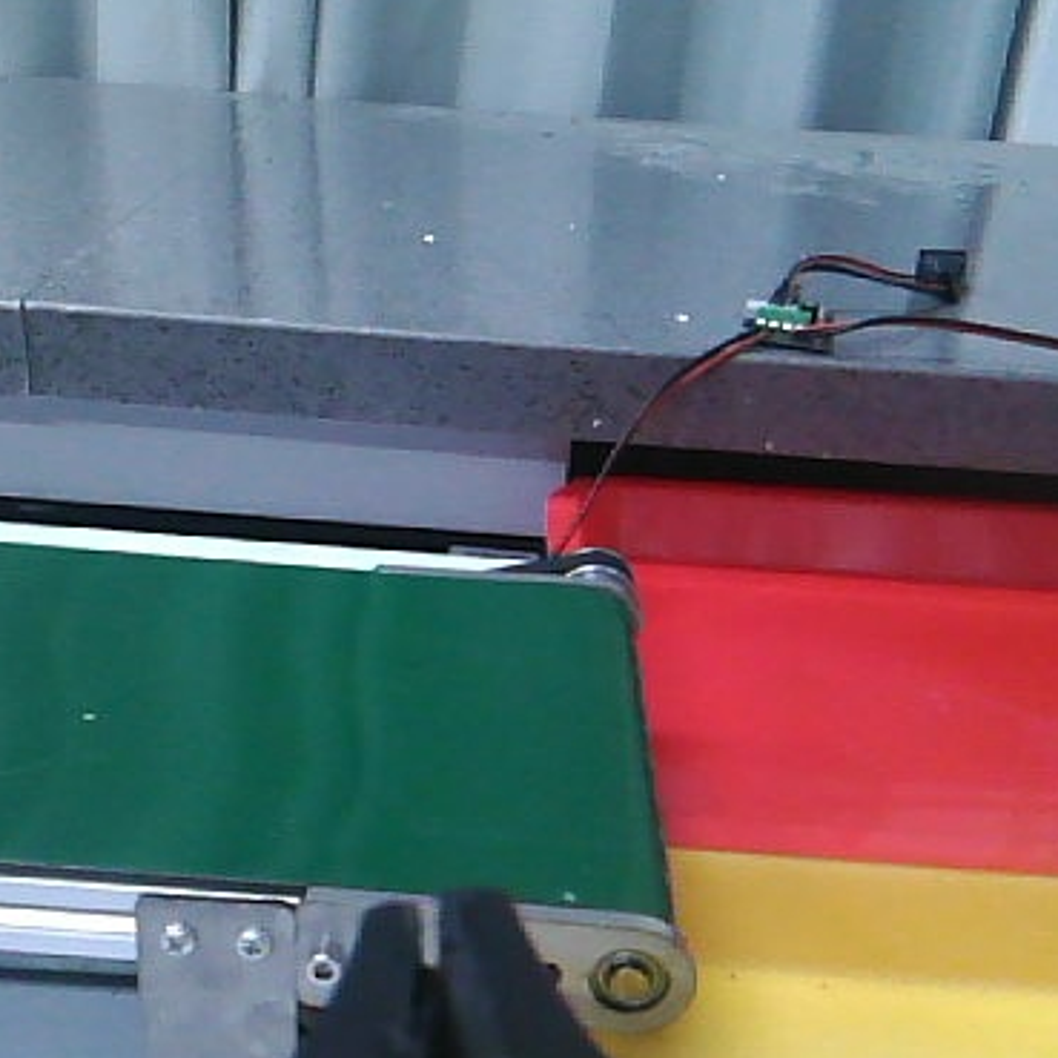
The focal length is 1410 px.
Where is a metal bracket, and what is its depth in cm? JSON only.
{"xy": [219, 993], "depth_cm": 29.6}
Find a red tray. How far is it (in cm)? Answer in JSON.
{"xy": [1016, 686], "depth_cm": 51.1}
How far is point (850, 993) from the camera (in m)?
0.366
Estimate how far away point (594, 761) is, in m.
0.336
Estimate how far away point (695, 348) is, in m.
0.549
